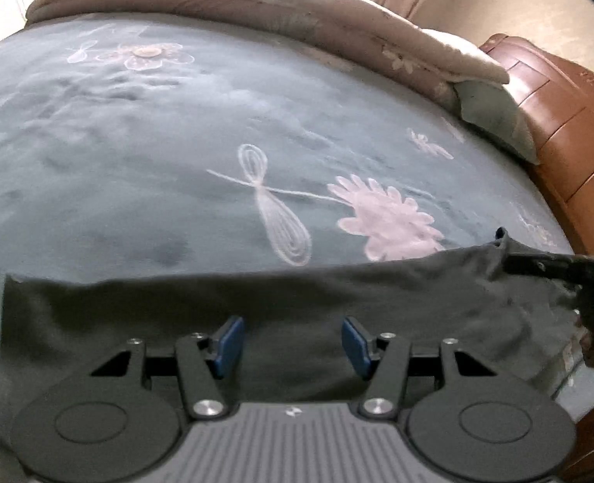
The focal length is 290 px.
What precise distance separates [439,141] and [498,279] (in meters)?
0.374

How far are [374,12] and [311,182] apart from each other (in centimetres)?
79.6

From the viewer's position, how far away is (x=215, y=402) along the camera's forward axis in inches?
2.40

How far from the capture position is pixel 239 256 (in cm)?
19.3

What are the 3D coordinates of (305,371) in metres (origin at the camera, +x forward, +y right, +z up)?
(0.154, 0.005, -0.074)

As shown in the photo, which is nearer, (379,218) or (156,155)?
(156,155)

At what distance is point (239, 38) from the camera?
0.550 m

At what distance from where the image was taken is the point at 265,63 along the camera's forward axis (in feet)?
1.531

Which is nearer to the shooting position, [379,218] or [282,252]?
[282,252]

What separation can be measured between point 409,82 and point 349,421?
1001mm

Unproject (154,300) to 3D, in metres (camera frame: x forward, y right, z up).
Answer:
(0.144, -0.078, -0.032)

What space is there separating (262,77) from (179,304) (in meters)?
0.399

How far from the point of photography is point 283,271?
0.606ft

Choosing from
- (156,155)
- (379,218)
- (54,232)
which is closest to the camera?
(54,232)

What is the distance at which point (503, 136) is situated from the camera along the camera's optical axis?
78.7 cm

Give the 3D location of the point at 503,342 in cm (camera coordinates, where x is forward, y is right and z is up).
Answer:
(22.0, 20.6, -9.7)

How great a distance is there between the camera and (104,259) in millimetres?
154

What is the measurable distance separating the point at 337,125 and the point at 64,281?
1.228 feet

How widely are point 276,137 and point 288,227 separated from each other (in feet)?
0.434

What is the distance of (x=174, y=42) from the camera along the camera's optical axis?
0.428m

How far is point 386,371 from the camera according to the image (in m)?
0.076

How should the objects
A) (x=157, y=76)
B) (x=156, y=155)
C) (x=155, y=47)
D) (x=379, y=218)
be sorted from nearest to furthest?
(x=156, y=155) → (x=379, y=218) → (x=157, y=76) → (x=155, y=47)

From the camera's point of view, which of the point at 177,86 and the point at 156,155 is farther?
the point at 177,86
